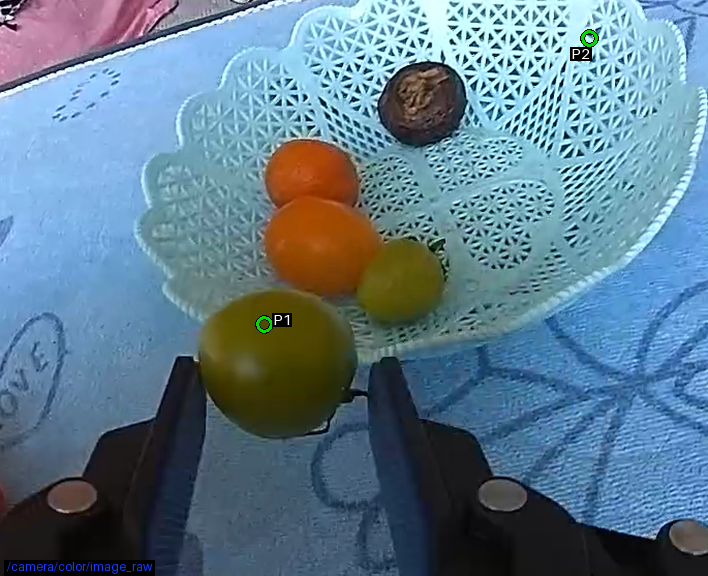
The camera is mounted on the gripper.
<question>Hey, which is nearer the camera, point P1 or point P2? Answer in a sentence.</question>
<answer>In this photo, of point P1 and point P2, the one closer to the camera is point P1.</answer>
